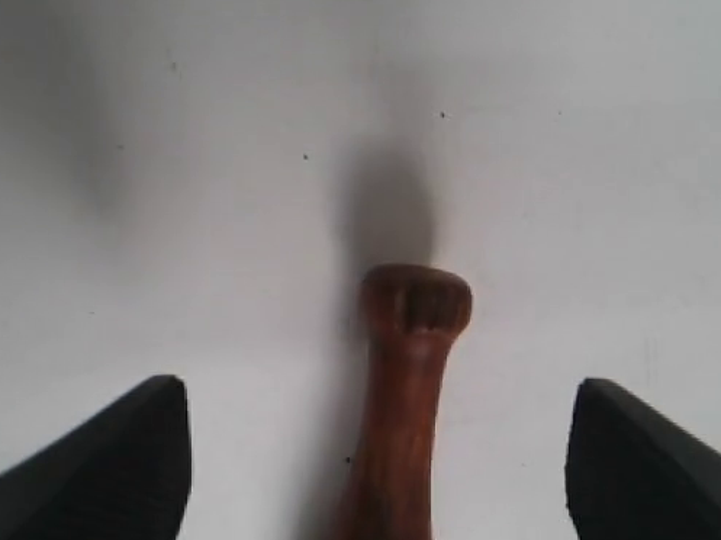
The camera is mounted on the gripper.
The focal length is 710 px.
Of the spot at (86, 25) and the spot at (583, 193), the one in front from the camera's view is the spot at (86, 25).
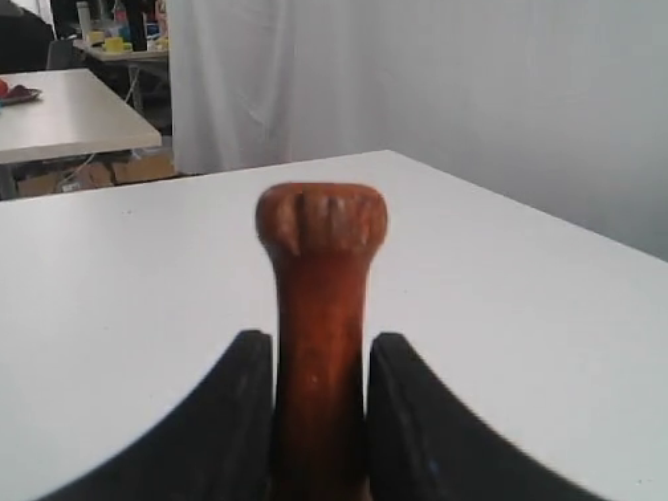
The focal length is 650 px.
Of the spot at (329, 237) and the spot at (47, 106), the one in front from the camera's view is the spot at (329, 237).
